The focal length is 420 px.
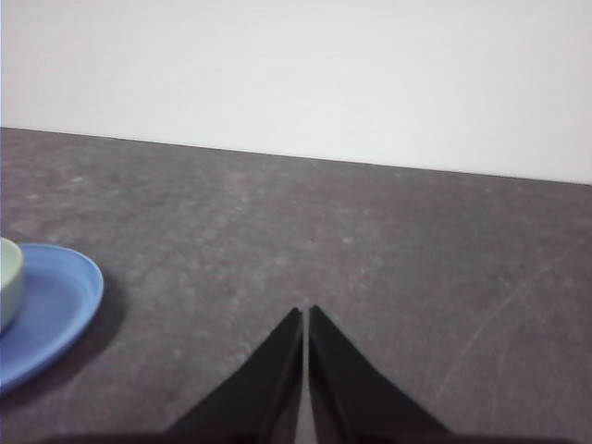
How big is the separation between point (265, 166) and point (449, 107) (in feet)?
1.021

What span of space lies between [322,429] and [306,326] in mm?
257

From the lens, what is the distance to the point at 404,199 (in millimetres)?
603

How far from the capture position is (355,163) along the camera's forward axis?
735 millimetres

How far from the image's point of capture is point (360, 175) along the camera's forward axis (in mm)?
685

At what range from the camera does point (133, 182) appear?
0.623 meters

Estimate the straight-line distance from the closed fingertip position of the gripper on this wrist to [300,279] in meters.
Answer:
0.294

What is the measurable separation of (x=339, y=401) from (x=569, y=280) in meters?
0.450

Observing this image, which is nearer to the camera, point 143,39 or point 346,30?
point 346,30

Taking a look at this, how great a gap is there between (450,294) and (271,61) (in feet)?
1.571

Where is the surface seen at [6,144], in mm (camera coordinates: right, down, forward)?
(-535, -137, 755)

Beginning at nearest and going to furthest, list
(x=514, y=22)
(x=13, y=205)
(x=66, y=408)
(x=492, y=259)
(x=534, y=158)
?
(x=66, y=408)
(x=492, y=259)
(x=13, y=205)
(x=514, y=22)
(x=534, y=158)

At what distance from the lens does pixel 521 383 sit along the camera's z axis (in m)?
0.310

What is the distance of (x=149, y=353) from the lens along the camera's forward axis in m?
0.322

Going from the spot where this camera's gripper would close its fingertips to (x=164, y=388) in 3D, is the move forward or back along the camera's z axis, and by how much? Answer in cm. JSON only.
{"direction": "forward", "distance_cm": 17.0}

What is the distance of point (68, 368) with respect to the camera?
30.5 cm

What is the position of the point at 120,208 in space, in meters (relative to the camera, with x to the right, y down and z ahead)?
(-0.237, -0.016, 0.544)

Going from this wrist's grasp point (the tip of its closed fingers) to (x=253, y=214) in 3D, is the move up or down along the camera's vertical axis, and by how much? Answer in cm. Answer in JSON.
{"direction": "up", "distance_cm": 3.8}

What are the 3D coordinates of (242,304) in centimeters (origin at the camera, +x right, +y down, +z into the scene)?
(-5.5, 7.6, 37.7)

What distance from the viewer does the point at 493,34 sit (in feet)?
2.021

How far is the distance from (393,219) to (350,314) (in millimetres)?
206

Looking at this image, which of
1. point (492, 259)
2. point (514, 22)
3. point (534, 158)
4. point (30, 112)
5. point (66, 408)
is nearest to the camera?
point (66, 408)

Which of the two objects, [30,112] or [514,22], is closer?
[514,22]

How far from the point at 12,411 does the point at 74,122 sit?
0.666m

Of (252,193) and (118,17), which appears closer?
(252,193)

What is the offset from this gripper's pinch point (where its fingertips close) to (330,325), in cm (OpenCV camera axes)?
(0.6, -0.3, -1.5)

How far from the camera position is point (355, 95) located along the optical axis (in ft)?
2.256
